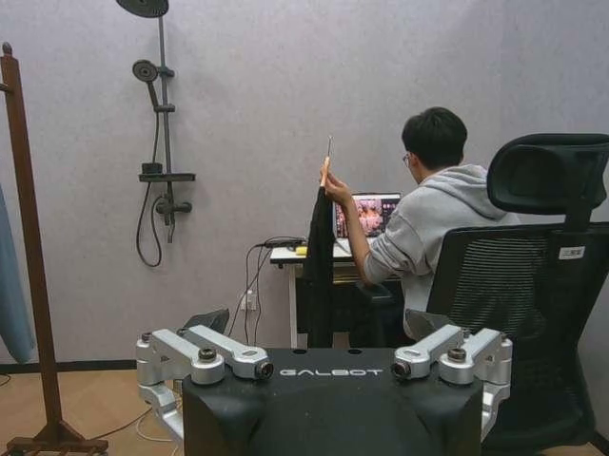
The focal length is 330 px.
Pixel (303,326) closer than 3.2 feet to the lens? Format: JSON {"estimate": false}
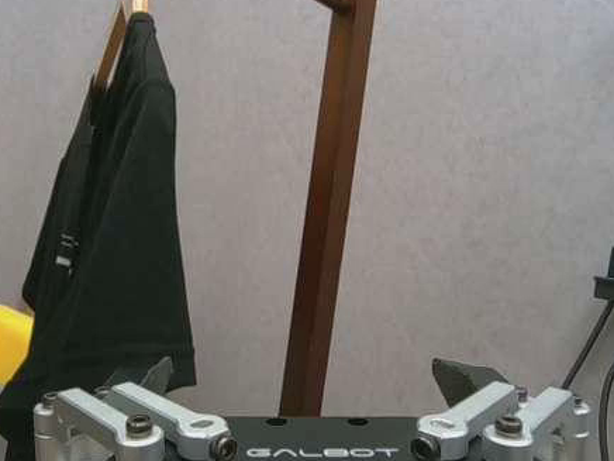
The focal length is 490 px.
Pixel (185,64) closer than 10 feet to the lens? Format: JSON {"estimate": true}
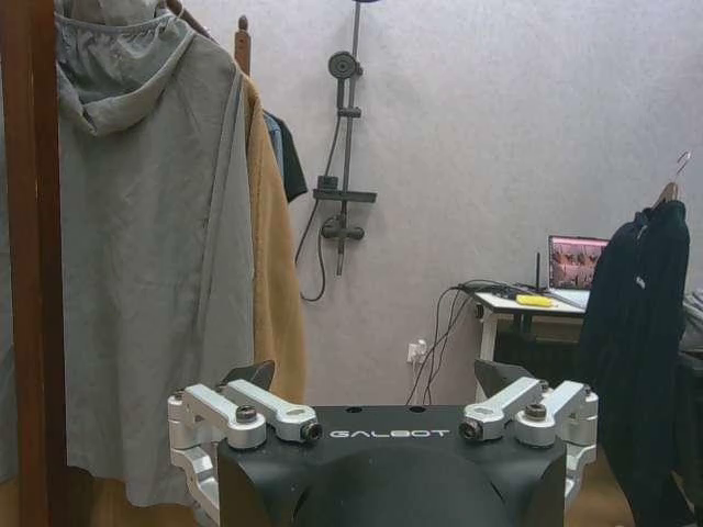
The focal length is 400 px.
Pixel (434,298) closer than 3 feet to the lens? Format: JSON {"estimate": false}
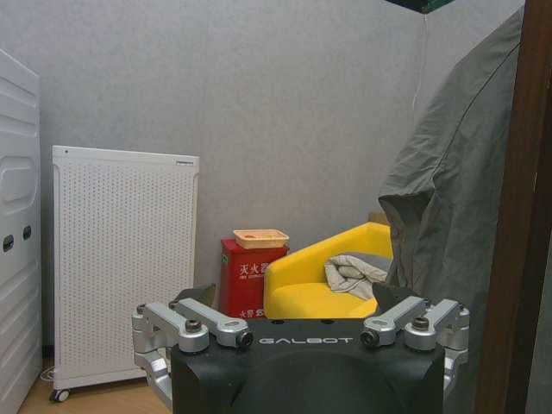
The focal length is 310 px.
Pixel (335,62) closer than 2.7 feet to the lens? Format: JSON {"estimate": false}
